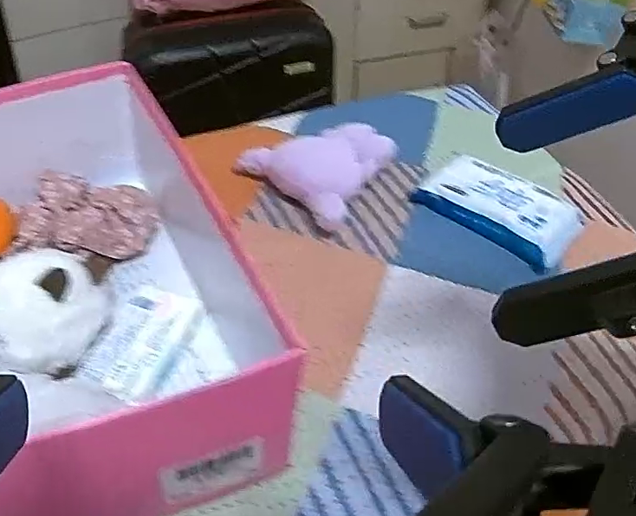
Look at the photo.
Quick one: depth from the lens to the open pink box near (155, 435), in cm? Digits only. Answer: 24.4
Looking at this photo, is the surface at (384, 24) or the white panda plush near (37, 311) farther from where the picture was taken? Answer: surface at (384, 24)
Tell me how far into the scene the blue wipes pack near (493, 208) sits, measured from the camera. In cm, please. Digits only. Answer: 45.8
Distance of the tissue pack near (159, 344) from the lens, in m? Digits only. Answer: 0.355
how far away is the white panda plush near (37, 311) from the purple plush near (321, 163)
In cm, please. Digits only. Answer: 23.8
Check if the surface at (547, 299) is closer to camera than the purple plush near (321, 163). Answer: yep
